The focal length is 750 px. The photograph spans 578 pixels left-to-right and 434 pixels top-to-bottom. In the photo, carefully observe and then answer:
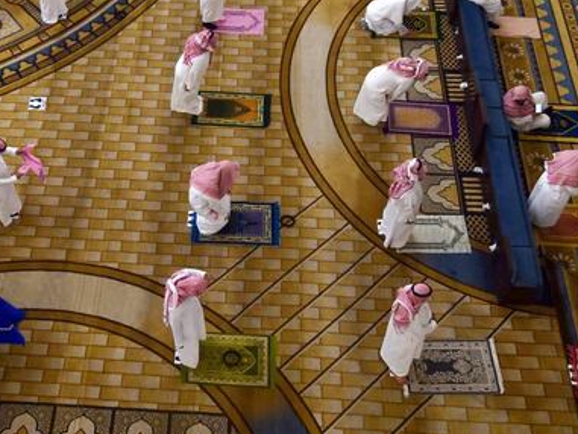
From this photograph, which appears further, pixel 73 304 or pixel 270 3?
pixel 270 3

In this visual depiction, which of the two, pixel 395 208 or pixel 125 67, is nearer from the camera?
pixel 395 208

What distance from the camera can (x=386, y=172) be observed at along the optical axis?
7479 mm

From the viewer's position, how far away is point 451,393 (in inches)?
251

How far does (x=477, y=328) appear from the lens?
6.72 m

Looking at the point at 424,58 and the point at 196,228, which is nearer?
the point at 196,228

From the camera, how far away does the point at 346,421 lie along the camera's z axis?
6.16 m

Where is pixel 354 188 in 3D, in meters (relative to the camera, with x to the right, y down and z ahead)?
(0.60, -0.28, 7.34)

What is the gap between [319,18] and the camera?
850cm

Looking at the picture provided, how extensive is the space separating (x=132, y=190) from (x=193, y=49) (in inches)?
58.2

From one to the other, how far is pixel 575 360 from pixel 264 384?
257 centimetres

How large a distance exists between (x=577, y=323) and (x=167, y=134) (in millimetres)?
4095

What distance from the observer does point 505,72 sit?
8.55 meters

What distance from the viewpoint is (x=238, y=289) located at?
6666mm

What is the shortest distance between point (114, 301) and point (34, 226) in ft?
3.64

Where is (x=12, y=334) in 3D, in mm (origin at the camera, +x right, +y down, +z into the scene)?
(-2272, 977, 5954)

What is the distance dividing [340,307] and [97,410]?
224 centimetres

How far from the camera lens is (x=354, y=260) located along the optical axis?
6.94 metres

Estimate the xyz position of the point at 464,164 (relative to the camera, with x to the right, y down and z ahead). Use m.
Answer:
(1.68, -0.52, 7.64)

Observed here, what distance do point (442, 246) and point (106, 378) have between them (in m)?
3.22

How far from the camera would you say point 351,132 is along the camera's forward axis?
25.2 feet
